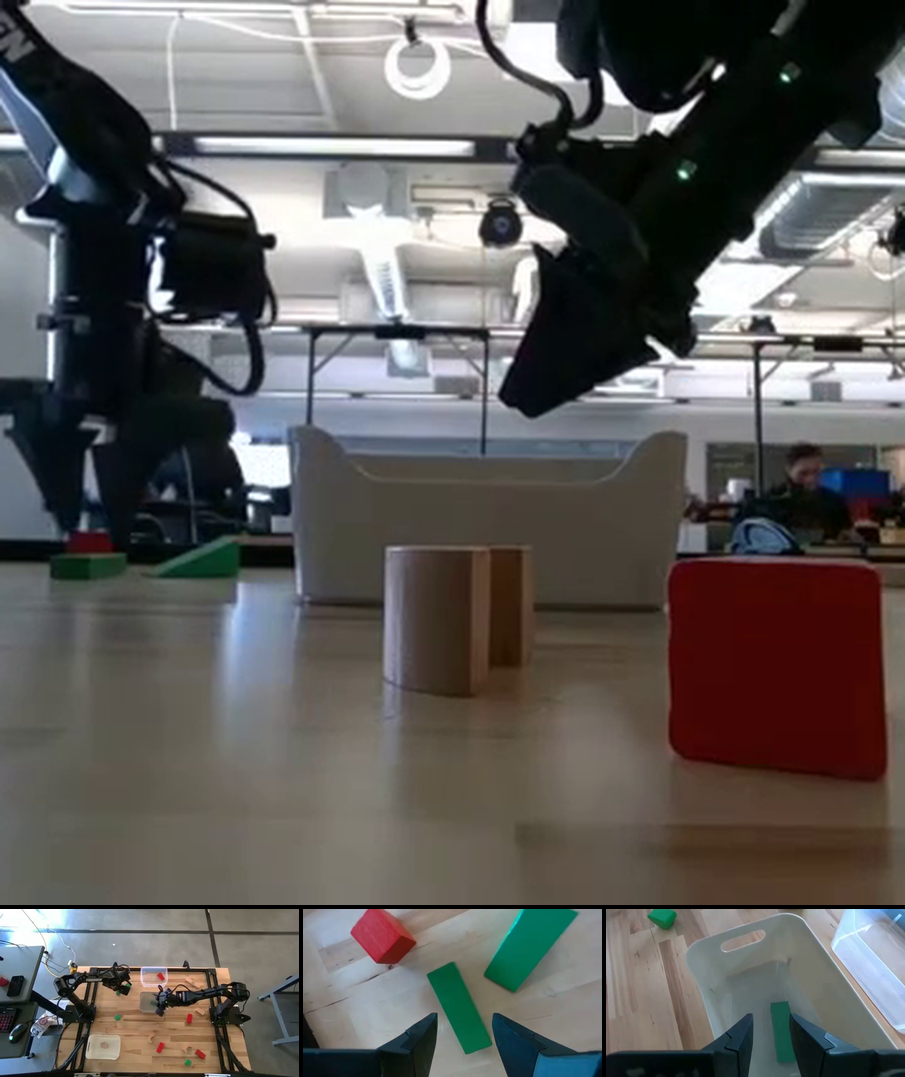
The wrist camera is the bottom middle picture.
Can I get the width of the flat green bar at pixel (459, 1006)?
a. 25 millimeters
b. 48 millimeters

a.

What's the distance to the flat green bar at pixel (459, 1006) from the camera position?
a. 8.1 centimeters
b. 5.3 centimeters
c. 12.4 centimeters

c.

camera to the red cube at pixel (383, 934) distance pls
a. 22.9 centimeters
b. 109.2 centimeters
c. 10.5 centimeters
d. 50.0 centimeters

c.

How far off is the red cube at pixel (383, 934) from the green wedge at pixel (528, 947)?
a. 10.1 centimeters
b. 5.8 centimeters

a.

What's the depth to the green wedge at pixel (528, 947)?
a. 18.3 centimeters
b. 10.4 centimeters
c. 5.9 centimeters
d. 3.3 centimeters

b.

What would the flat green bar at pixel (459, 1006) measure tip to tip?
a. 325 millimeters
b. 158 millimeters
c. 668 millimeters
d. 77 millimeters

d.

